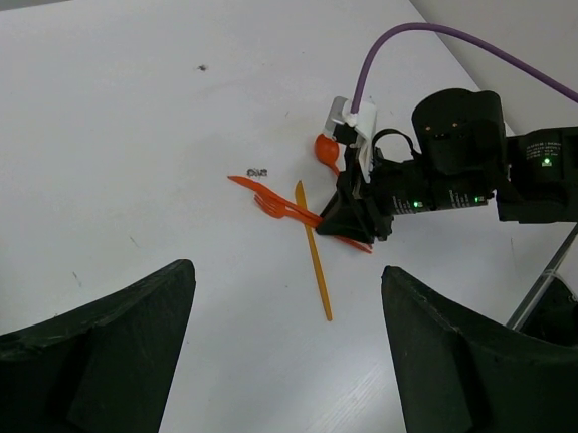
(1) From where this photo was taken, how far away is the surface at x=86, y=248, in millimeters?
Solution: Around 401 mm.
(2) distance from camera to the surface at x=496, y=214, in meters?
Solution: Around 0.665 m.
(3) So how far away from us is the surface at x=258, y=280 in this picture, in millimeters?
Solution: Around 457 mm.
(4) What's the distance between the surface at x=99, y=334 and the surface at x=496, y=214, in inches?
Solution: Around 27.8 in.
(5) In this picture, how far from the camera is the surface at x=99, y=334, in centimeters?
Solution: Around 8.3 cm.
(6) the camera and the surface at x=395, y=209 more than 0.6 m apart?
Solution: No.
